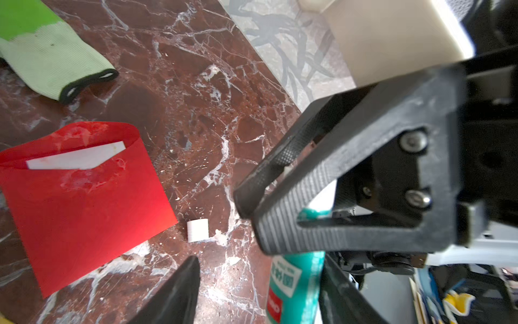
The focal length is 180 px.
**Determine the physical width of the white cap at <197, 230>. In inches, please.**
1.0 in

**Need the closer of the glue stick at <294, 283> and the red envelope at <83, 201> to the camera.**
the glue stick

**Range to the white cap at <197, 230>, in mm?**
213 mm

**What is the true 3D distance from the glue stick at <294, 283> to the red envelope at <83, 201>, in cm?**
20.6 cm

